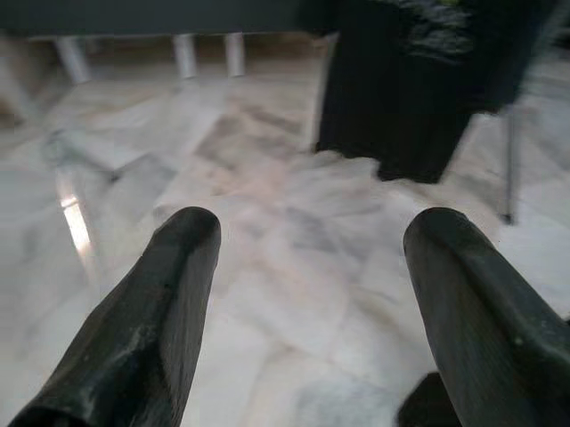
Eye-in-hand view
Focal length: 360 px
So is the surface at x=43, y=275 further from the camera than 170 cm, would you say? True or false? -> False.
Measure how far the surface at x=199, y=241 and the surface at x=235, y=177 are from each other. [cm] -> 99.5 cm.
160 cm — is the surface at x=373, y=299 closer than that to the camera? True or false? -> True.
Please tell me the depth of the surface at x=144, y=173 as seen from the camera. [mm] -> 1054 mm.
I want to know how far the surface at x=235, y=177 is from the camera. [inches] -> 41.9 in.
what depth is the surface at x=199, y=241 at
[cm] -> 8.4 cm.
